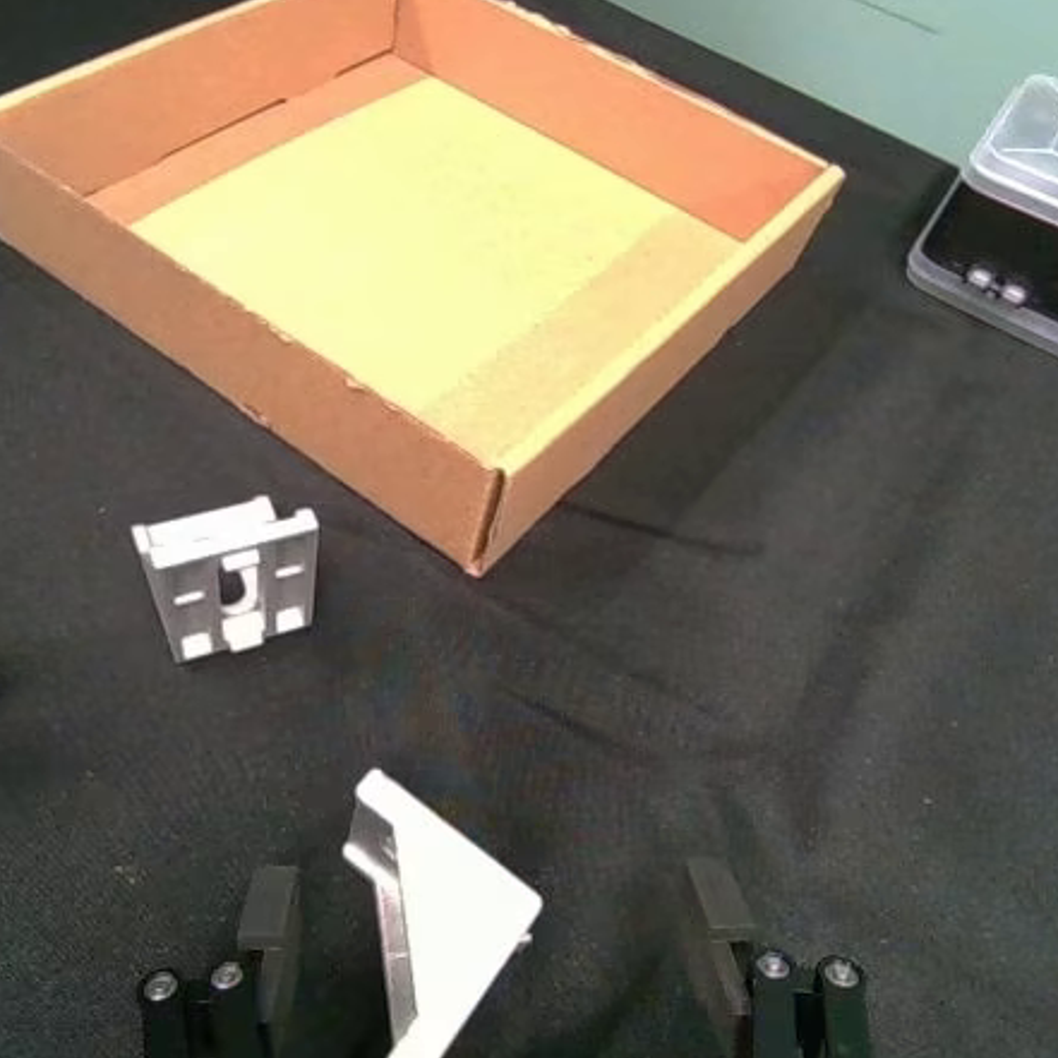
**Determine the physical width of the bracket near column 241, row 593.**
3.5 cm

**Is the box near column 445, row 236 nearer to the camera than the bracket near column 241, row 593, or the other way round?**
the bracket

